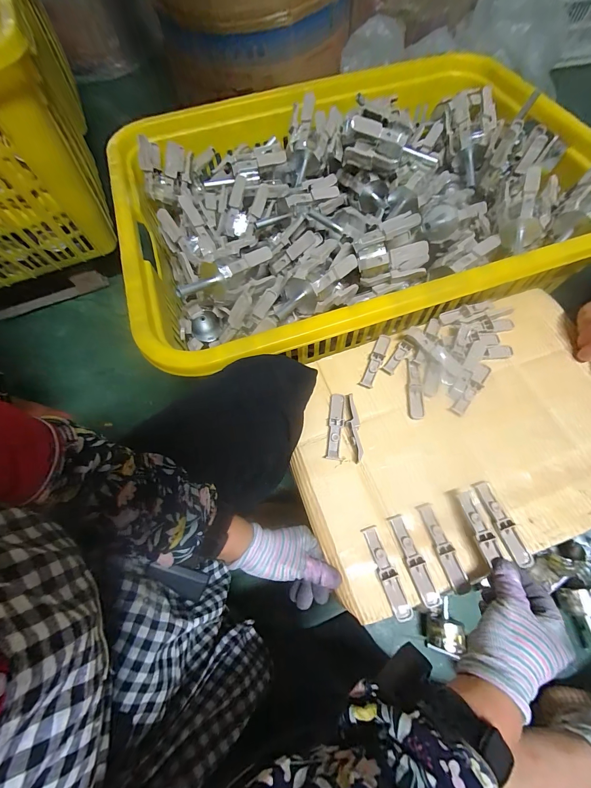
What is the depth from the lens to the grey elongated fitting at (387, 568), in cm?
37.1
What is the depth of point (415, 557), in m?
0.370
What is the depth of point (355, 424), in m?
0.431
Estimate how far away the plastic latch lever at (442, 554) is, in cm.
37.9
